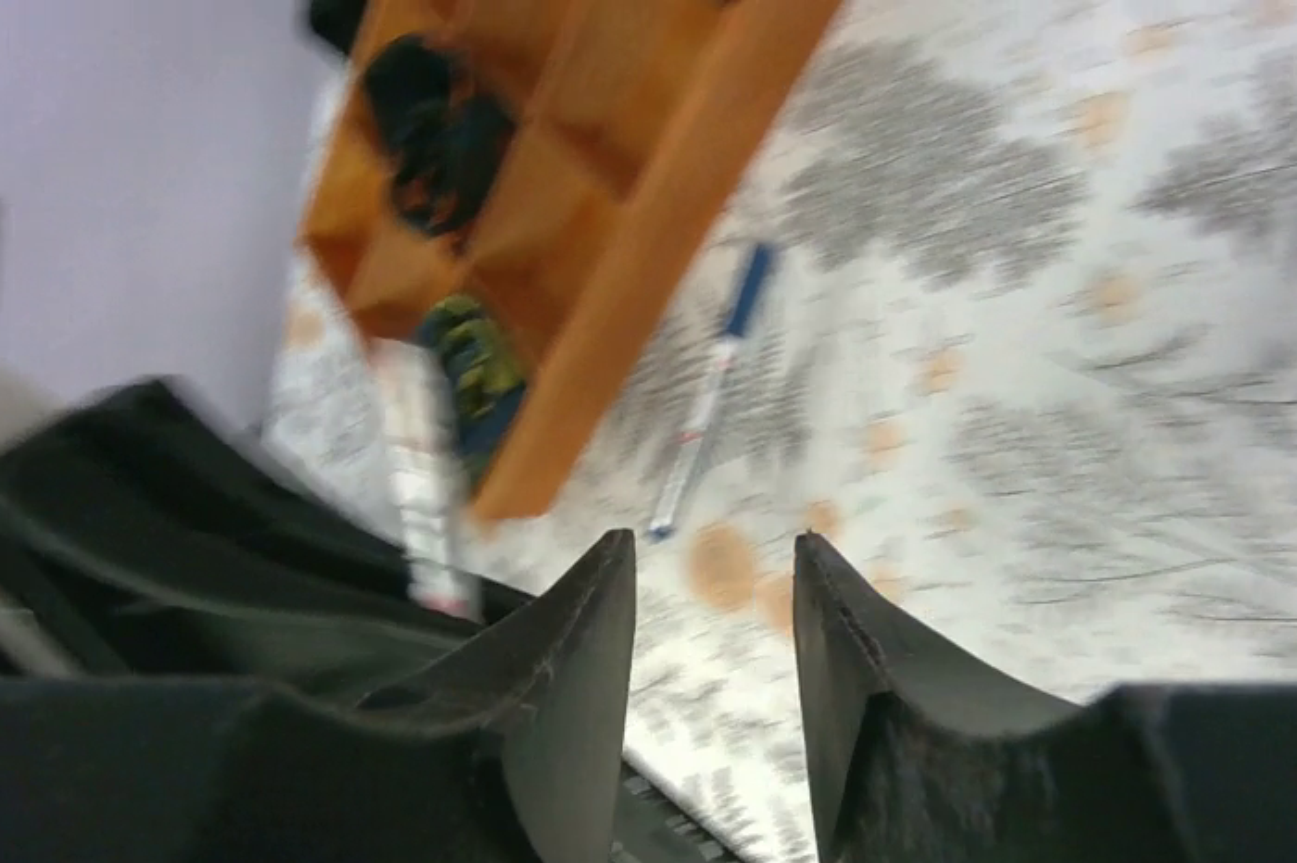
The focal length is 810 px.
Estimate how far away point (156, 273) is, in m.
0.601
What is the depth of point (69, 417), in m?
0.182
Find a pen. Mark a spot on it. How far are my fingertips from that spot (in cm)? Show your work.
Where the fingertips would meet: at (713, 547), depth ~ 14.9 cm
Pen: at (725, 350), depth ~ 34.6 cm
Forward = object depth - fingertip depth = 34.6 - 14.9 = 19.7 cm
Right of the fingertips ~ 0.4 cm
Down from the fingertips ~ -6.2 cm
Straight-line distance = sqrt(forward**2 + right**2 + down**2) = sqrt(19.7**2 + 0.4**2 + (-6.2)**2) = 20.7 cm
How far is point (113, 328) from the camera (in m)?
0.594
